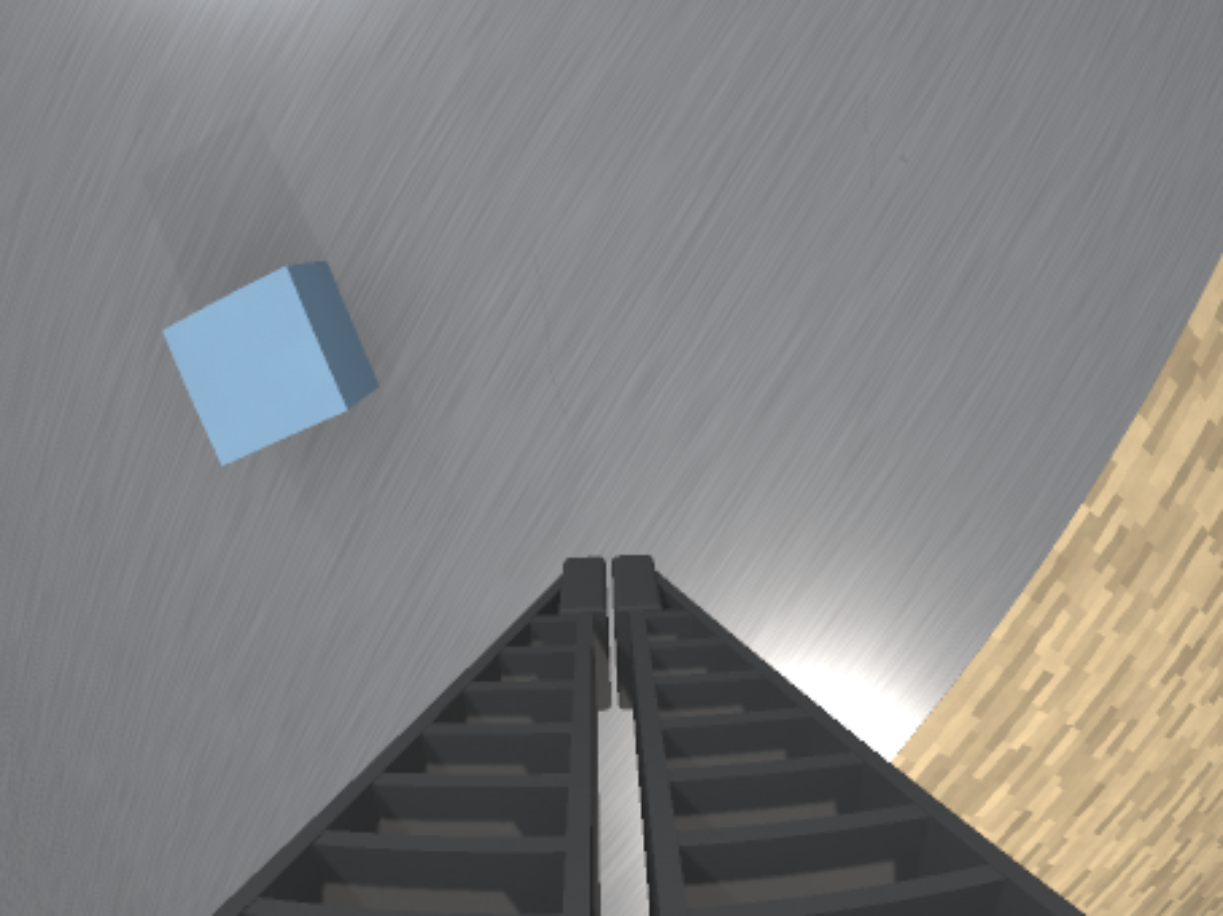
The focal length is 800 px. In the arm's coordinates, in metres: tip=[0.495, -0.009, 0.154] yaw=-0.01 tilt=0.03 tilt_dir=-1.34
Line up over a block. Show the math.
Block: pixel (270, 359)
Where the gripper would land: (601, 445)
Offset right in the picture ~ -0.091 m
Offset up in the picture ~ 0.037 m
Picture right, in the arm's axes = (cos(yaw), sin(yaw)) = (cos(-0.01), sin(-0.01)) = (1.000, -0.010)
Picture up, in the arm's axes = (-sin(yaw), cos(yaw)) = (0.010, 1.000)
Move = offset right * picture right + offset up * picture up = -0.091 * (1.000, -0.010) + 0.037 * (0.010, 1.000) = (-0.091, 0.038) m
New position = tip + move = (0.495, -0.009) + (-0.091, 0.038) = (0.404, 0.029) m
Length of the move = sqrt((-0.091)**2 + 0.038**2) = 0.099 m
Already lined up (within 0.02 m)? 0.099 >= 0.02, so no
